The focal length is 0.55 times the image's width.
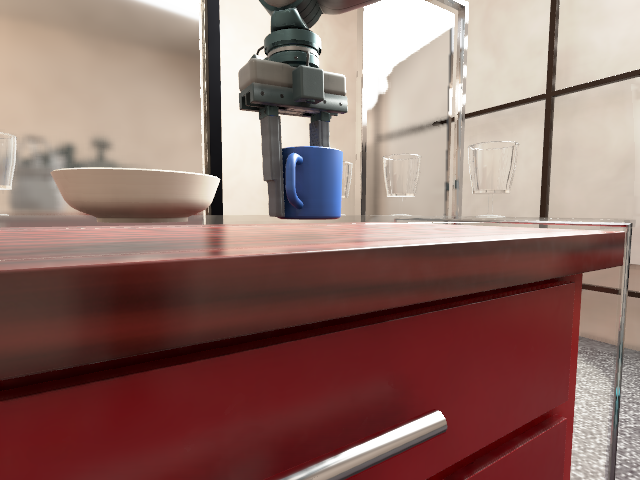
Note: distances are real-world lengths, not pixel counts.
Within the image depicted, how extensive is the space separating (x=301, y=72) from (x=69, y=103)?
61.88 inches

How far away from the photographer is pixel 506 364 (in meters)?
0.496

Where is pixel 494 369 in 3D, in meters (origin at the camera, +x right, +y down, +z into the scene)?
(0.232, 0.172, 0.481)

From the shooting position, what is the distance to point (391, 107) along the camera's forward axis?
6.153ft

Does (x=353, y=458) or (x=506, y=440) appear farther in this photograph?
(x=506, y=440)

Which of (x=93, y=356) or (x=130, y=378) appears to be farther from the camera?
(x=130, y=378)

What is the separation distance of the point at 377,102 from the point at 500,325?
1.567 metres

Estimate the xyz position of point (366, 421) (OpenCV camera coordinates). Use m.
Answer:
(0.047, 0.183, 0.366)

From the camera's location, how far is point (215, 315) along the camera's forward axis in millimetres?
254

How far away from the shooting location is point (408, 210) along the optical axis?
1.991 metres

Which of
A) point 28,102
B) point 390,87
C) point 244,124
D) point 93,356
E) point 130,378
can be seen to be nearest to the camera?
point 93,356

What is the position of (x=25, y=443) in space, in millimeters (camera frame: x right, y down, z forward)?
(-179, 124, 220)

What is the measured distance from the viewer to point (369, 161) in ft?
5.982

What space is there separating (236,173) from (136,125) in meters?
1.171

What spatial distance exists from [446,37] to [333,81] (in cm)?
199.2

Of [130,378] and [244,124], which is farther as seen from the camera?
[244,124]

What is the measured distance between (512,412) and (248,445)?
1.316 ft

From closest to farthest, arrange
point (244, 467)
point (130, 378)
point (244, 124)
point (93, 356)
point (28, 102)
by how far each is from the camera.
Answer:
point (93, 356) → point (130, 378) → point (244, 467) → point (28, 102) → point (244, 124)

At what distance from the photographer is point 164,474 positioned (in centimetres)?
26.5

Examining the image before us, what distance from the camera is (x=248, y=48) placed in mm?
2799

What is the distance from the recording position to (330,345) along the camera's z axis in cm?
33.6

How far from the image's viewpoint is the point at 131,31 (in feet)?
5.333

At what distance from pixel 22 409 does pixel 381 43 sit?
1988 mm
